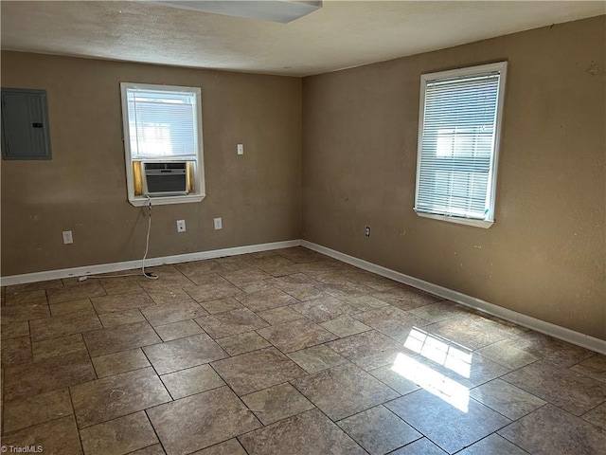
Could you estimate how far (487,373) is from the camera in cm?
263

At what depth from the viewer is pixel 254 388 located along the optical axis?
246cm

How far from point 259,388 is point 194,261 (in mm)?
2800

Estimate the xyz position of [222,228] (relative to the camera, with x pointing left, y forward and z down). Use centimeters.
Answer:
(96, 520, 2)

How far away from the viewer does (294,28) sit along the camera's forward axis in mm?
2955

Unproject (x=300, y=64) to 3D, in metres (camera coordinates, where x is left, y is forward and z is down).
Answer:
(0.02, 4.46, -1.66)

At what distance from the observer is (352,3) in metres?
2.43

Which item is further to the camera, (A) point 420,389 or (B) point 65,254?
(B) point 65,254

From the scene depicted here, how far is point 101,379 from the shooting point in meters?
2.54

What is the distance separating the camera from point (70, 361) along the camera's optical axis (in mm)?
2738

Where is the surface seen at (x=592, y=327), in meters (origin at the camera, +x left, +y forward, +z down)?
(-1.92, 2.88, 0.66)

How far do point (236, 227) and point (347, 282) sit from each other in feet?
5.52

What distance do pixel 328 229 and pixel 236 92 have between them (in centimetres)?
193

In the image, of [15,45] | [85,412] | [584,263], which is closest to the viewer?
[85,412]

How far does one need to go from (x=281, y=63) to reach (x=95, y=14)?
81.7 inches

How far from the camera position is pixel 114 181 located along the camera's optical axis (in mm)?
4465

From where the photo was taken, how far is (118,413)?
222cm

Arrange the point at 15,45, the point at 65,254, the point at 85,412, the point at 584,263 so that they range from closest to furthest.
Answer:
the point at 85,412 → the point at 584,263 → the point at 15,45 → the point at 65,254

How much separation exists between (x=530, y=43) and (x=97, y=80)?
3.78m

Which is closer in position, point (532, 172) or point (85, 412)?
point (85, 412)

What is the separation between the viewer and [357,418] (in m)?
2.19

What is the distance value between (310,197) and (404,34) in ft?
8.82

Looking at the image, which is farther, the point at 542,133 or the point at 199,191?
the point at 199,191
